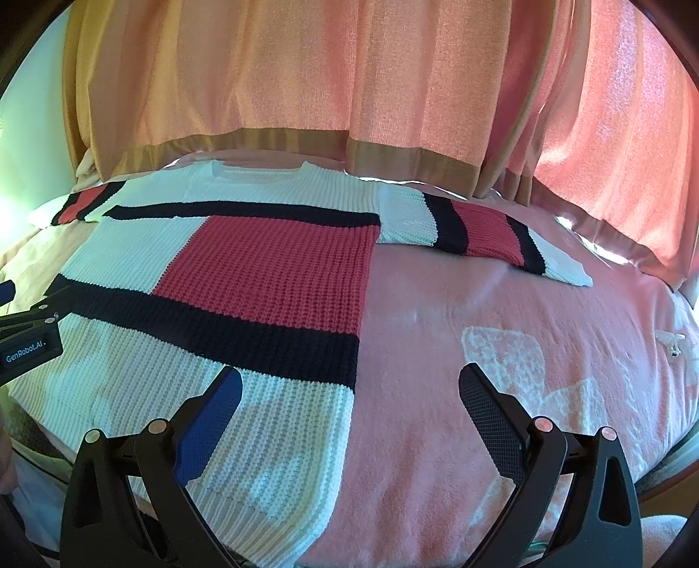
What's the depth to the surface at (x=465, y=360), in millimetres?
219 millimetres
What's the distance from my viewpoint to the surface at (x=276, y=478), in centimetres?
13.5 centimetres
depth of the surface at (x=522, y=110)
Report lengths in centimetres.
32.0 centimetres
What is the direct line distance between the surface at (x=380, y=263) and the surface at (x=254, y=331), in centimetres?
15.7 centimetres
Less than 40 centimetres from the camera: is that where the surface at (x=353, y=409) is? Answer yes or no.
yes
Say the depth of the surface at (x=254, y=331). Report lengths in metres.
0.217 metres
